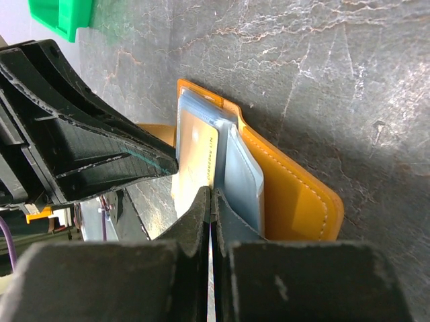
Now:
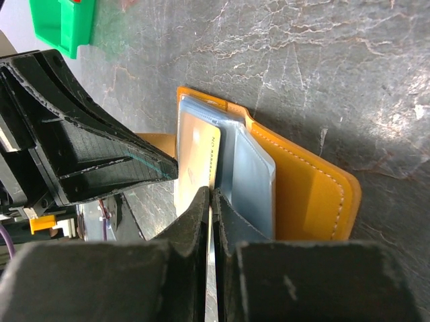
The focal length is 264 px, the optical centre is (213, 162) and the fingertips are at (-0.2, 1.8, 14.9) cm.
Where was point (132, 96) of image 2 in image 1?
[137, 83]
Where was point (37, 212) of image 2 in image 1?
[38, 207]
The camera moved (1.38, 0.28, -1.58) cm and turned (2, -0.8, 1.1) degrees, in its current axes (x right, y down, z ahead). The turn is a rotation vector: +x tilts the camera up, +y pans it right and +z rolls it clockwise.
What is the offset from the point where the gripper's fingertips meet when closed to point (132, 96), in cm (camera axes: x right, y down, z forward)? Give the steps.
Same point in image 1: (137, 83)
Lens distortion: small
Without the rotation = (137, 83) rotated by (-2, 0.8, -1.1) degrees = (140, 95)
Parallax in x = 140 - 132 = 8 px, too small to triangulate
Depth by eye: about 29.9 cm
Right of the camera = (x - centre x) * depth / focal length = (132 - 213) * 29.9 / 264 = -9.2 cm
Down from the camera = (y - centre y) * depth / focal length = (96 - 162) * 29.9 / 264 = -7.5 cm
From the fingertips = (right, down, depth) - fingertips = (-9.2, -7.5, 29.9) - (-0.2, 1.8, 14.9) = (-9.0, -9.3, 15.0) cm
If I closed now, would that point be between the fingertips? no
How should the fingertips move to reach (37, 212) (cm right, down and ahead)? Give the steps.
Same point in image 1: (38, 207)
Lens distortion: small
Without the rotation = (38, 207) rotated by (-2, 0.8, -1.1) degrees = (43, 219)
Parallax in y = 219 - 212 = 7 px, too small to triangulate
Depth by eye: about 16.9 cm
Right of the camera: about -11.5 cm
Down from the camera: about 3.3 cm
From the fingertips = (right, down, depth) - fingertips = (-11.5, 3.3, 16.9) - (-0.2, 1.8, 14.9) = (-11.3, 1.5, 2.0) cm
If I closed now, would that point be between the fingertips? no
